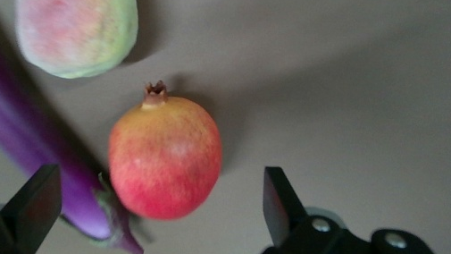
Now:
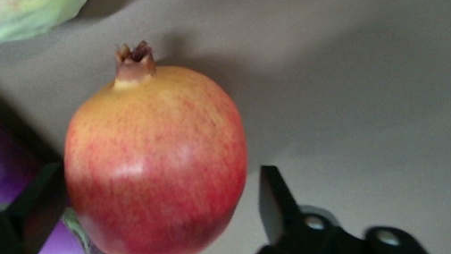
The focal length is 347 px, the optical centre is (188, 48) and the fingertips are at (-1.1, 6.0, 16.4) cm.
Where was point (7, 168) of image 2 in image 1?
[63, 159]
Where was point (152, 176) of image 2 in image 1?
[164, 159]
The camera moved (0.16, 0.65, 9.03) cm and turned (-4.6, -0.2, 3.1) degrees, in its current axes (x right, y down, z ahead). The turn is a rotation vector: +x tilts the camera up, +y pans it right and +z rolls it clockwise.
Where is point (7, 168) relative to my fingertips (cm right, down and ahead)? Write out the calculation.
Same point in image 1: (63, 159)
Lens distortion: small
Corrected for the turn = (63, 159) rotated by (4.6, 0.2, -3.1) degrees = (72, 135)
Parallax in x = 72 - 7 = 65 px
Pixels from centre = 72 - 188 = -116 px
Depth = (focal length × move right - pixels from centre × move ahead) / parallax = (347 × 0.16 - (-116) × 9.03) / 65 = (55.52 - (-1047.48)) / 65 = 1103 / 65 = 17.0 cm
Right of the camera = (x - centre x) × depth / focal length = (7 - 188) × 17.0 / 347 = -8.9 cm
Down from the camera = (y - centre y) × depth / focal length = (168 - 48) × 17.0 / 347 = 5.9 cm
Offset = (right, down, depth) - fingertips = (-8.9, 5.9, 17.0) - (-1.1, 6.0, 16.4) = (-7.8, -0.1, 0.6) cm
Between the fingers? no
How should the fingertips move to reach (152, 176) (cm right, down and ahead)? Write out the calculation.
Same point in image 1: (164, 159)
Lens distortion: small
Corrected for the turn = (164, 159) rotated by (4.6, 0.2, -3.1) degrees = (171, 130)
Parallax in y = 130 - 176 = -46 px
Pixels from centre = 130 - 48 = 82 px
Depth = (focal length × move down - pixels from centre × move ahead) / parallax = (347 × 0.65 - 82 × 9.03) / (-46) = (225.55 - 740.46) / (-46) = -514.91 / (-46) = 11.2 cm
Right of the camera = (x - centre x) × depth / focal length = (152 - 188) × 11.2 / 347 = -1.2 cm
Down from the camera = (y - centre y) × depth / focal length = (176 - 48) × 11.2 / 347 = 4.1 cm
Offset = (right, down, depth) - fingertips = (-1.2, 4.1, 11.2) - (-1.1, 6.0, 16.4) = (-0.1, -1.9, -5.2) cm
Between the fingers? no
